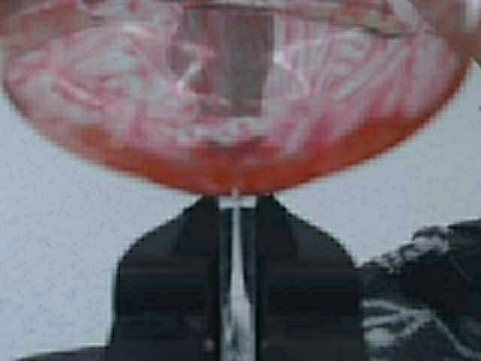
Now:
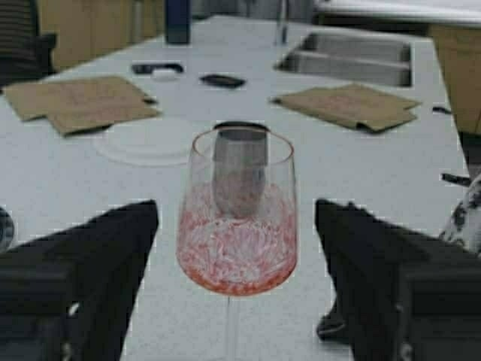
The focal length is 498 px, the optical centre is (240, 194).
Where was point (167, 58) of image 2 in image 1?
out of view
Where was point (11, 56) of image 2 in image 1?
out of view
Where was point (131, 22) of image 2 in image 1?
out of view
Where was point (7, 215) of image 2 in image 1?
out of view
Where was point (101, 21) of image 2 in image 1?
out of view
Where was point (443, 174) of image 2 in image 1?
out of view
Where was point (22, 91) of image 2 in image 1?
out of view
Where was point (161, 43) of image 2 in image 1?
out of view
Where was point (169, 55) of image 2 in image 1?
out of view
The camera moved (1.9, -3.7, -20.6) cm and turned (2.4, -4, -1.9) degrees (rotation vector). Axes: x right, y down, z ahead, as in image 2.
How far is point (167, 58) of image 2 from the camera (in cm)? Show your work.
Match in image 1: out of view, so can't triangulate
Depth by eye ~ 144.0 cm
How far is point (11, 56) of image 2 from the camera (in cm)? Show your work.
Match in image 1: out of view, so can't triangulate
Depth by eye ~ 205.4 cm
